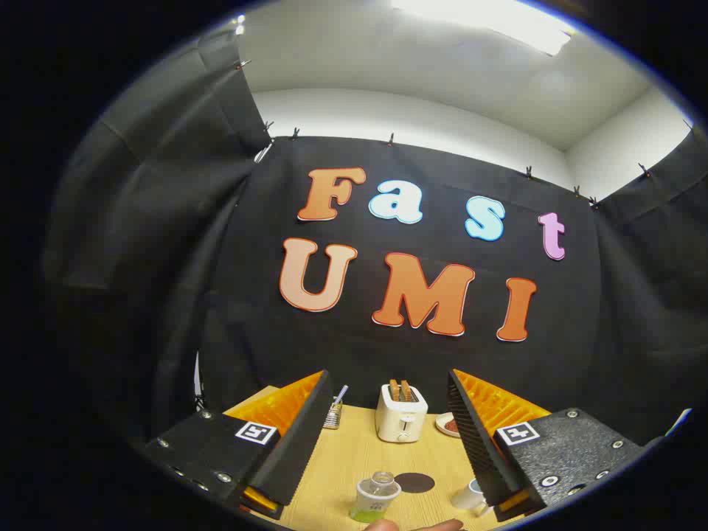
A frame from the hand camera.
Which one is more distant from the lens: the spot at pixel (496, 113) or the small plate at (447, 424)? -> The spot at pixel (496, 113).
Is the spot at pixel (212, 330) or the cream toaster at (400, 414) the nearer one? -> The cream toaster at (400, 414).
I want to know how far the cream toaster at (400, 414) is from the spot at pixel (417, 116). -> 2224 millimeters.
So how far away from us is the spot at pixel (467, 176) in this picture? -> 971 millimeters.
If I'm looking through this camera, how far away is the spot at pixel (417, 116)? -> 1617 millimeters.
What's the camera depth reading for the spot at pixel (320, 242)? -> 913 millimeters.
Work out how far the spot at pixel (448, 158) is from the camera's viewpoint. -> 1023 millimeters.
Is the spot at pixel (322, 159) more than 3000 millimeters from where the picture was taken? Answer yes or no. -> No.
